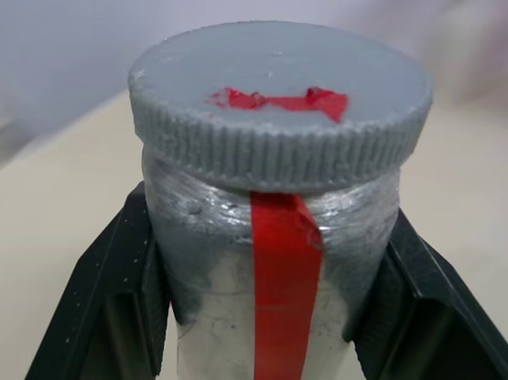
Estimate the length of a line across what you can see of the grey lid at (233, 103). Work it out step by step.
Actual size ~ 4.6 cm
Edge pixels: (130, 94), (425, 120)
Size in pixels = sqrt((425 - 130)**2 + (120 - 94)**2) = 296 px
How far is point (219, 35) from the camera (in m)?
0.075
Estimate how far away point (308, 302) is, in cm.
5.9
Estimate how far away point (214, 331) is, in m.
0.066
